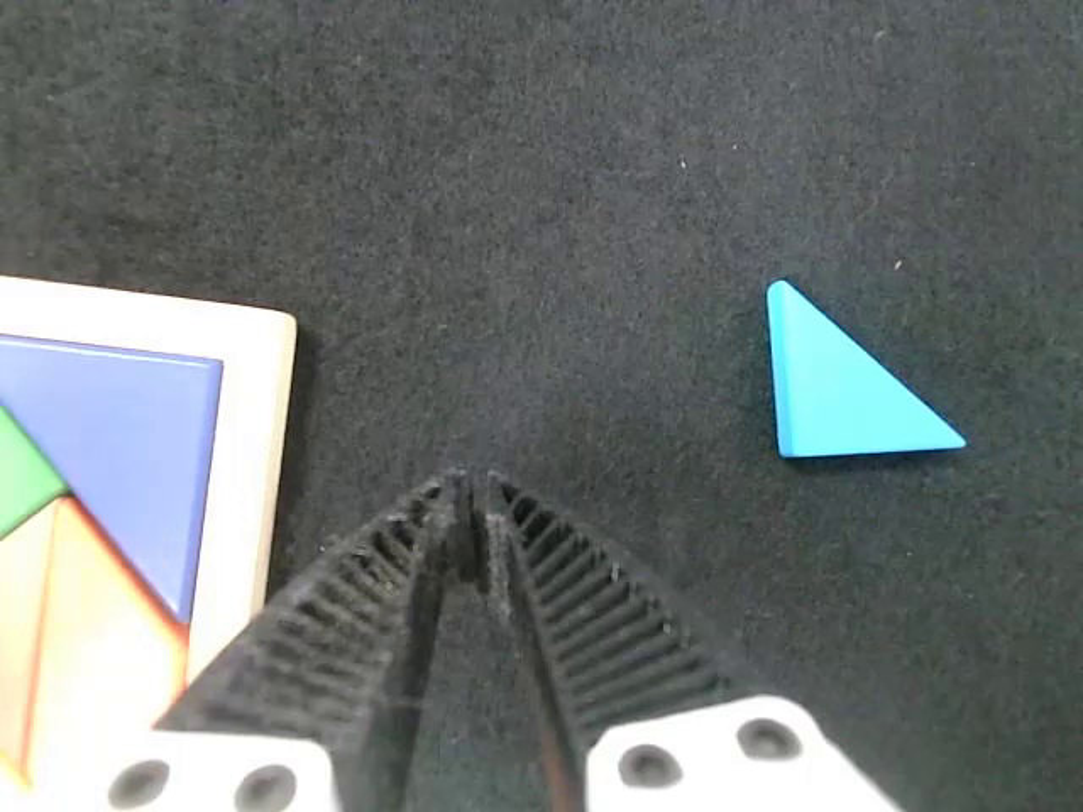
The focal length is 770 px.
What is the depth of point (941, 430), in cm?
14.8
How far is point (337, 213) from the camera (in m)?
0.152
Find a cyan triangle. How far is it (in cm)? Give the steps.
Location: (838, 398)
Opposite edges: (785, 457), (874, 357)
Span in pixels = √((874 − 785)² + (457 − 357)²) = 134 px
Actual span ≈ 2.6 cm
Distance from the camera = focal length × actual span / span in pixels = 770 × 2.6 / 134 = 14.9 cm
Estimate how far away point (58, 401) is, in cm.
13.8
